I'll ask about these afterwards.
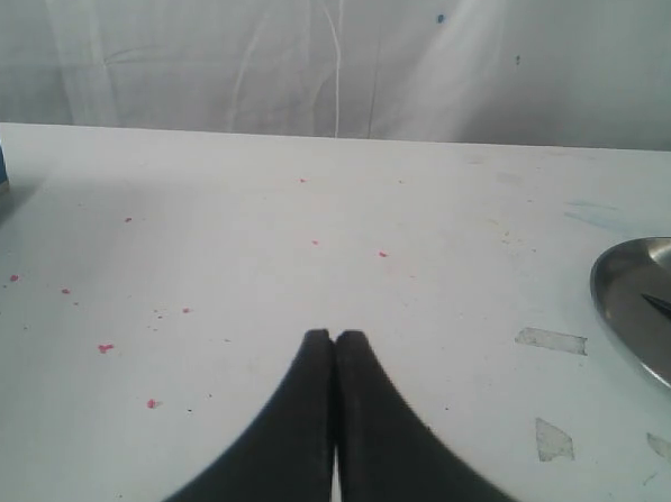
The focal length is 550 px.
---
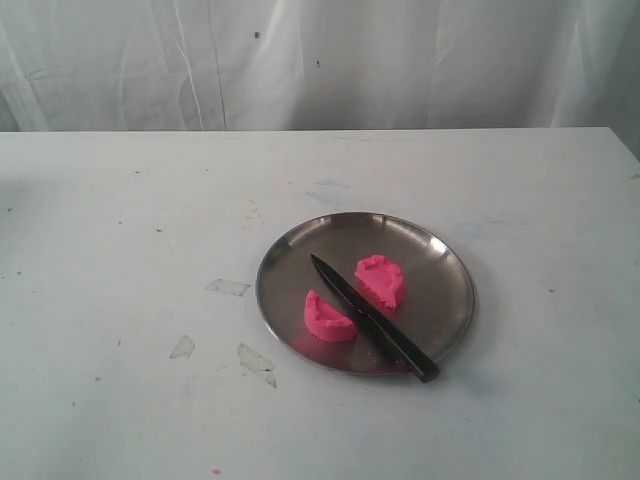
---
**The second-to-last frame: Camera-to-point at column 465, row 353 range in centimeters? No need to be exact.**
It's 39 cm away.

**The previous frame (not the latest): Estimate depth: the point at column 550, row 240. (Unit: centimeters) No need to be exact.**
Roughly 54 cm.

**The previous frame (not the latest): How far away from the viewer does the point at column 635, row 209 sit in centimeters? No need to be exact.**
It's roughly 61 cm from the lens.

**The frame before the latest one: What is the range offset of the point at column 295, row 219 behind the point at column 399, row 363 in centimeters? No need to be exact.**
The gap is 15 cm.

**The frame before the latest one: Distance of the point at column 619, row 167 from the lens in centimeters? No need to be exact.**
Estimated at 72 cm.

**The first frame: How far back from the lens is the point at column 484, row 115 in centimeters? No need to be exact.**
Approximately 78 cm.

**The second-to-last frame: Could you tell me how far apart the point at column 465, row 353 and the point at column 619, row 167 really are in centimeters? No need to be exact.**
Around 46 cm.

